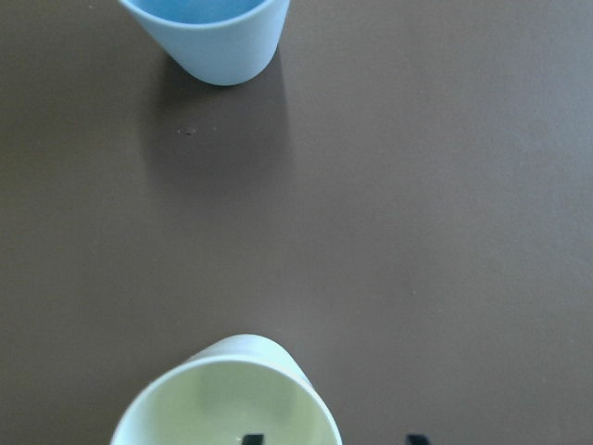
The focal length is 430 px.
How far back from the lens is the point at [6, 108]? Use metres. Roughly 0.223 metres.
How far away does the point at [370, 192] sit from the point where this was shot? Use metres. Roughly 0.229 metres.
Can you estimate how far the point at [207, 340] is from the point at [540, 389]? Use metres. Roughly 0.178 metres.
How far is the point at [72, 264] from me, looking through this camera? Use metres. Roughly 0.220 metres.
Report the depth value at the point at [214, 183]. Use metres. Roughly 0.225 metres.
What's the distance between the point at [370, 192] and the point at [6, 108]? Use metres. Roughly 0.196 metres.
